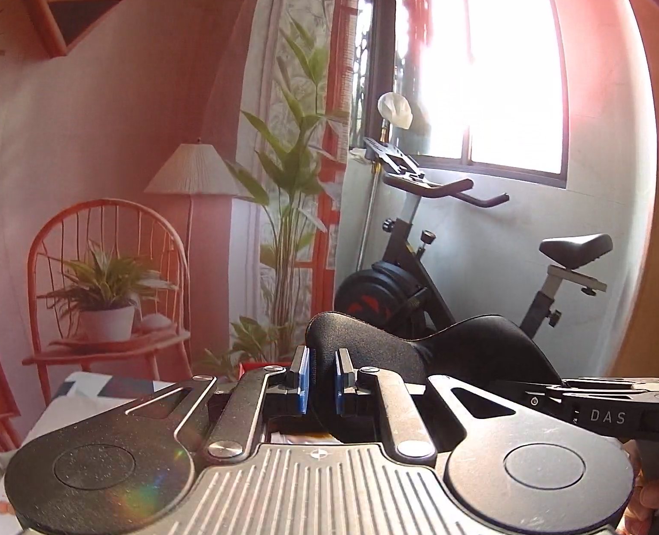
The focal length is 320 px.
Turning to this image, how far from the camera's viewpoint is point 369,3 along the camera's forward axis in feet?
5.072

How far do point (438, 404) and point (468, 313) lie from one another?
134.1cm

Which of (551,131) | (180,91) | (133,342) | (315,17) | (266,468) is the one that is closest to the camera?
(266,468)

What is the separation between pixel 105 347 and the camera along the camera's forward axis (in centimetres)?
62.8

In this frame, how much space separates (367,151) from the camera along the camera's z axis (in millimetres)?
1214

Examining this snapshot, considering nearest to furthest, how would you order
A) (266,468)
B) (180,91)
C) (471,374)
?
(266,468), (471,374), (180,91)

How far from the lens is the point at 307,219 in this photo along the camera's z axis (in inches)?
37.84

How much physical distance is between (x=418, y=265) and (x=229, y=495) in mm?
1163

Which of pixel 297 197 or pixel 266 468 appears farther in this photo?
pixel 297 197

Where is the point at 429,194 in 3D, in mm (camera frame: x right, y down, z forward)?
(290, -210, 882)

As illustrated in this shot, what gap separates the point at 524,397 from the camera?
166 millimetres

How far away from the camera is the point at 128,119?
55.1cm

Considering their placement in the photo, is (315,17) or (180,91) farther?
(315,17)

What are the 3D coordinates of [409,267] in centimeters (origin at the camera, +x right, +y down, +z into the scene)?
(30.0, -0.3, 118.7)

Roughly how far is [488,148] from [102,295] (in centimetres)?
159.3

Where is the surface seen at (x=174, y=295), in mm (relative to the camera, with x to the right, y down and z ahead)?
(-388, 67, 739)

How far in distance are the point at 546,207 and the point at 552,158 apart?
305 mm

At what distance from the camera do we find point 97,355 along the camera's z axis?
615 millimetres

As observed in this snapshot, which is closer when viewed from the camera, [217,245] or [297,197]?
[217,245]

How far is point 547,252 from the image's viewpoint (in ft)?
2.634

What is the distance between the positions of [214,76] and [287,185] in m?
0.374

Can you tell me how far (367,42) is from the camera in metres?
1.617

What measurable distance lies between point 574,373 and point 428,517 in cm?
134.5
